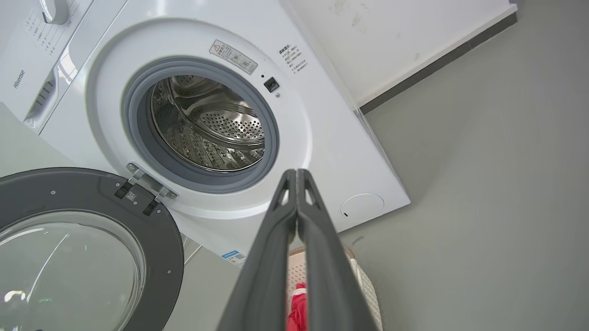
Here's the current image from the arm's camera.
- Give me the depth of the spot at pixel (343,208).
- 0.603 meters
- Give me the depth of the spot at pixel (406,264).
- 0.528 meters
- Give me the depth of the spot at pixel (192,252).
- 1.244 meters
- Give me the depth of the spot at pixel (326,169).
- 0.523 meters
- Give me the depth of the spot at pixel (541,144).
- 0.502 meters
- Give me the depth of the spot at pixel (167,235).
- 0.572 meters
